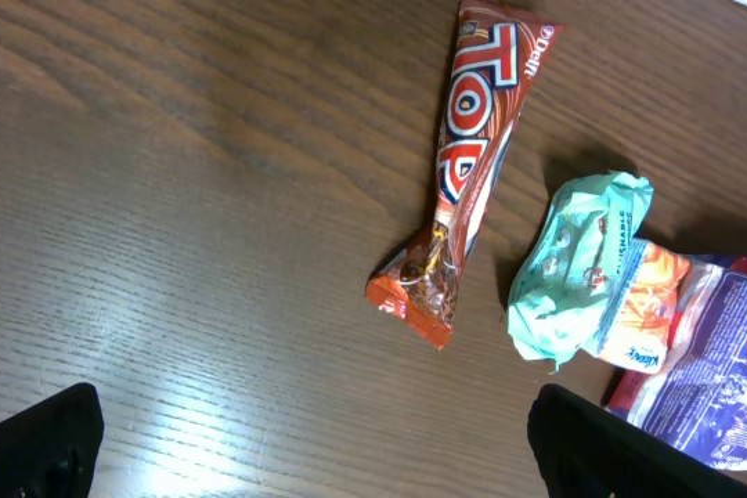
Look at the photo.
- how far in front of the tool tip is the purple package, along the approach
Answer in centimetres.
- Around 13.1cm.
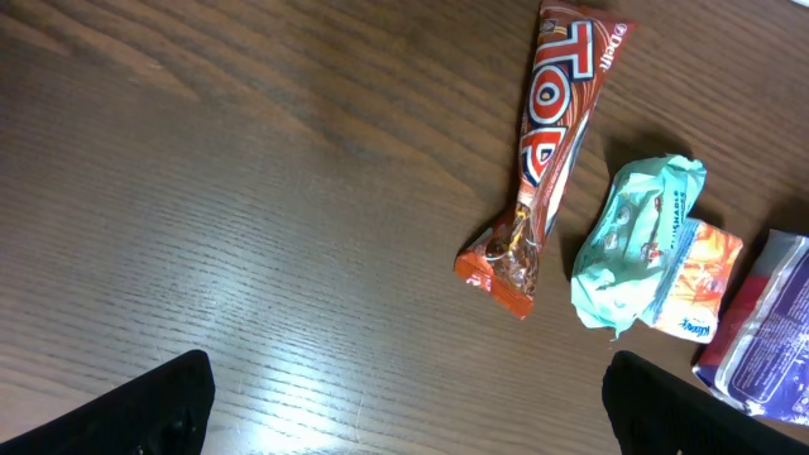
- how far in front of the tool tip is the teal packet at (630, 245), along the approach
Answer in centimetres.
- Around 14.6cm.
